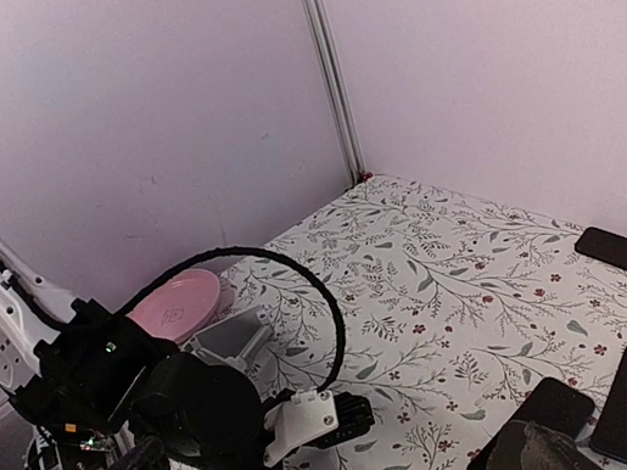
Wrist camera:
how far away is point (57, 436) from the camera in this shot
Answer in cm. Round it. 47
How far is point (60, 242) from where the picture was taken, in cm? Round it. 64
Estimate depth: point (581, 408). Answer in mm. 334
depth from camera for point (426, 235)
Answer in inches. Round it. 27
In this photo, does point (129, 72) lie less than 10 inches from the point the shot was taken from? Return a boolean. false
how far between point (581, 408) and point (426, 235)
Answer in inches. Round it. 16
